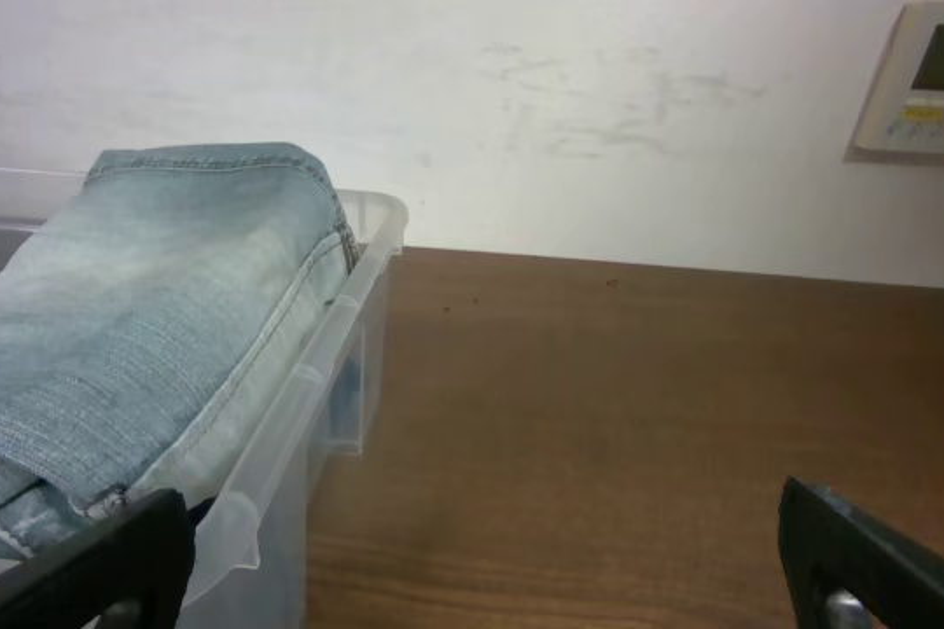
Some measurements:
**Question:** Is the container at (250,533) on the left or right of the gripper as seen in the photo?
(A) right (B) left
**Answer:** B

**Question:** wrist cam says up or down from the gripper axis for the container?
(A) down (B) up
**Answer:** A

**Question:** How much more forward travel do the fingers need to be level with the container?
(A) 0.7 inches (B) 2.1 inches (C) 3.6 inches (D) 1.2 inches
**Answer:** D

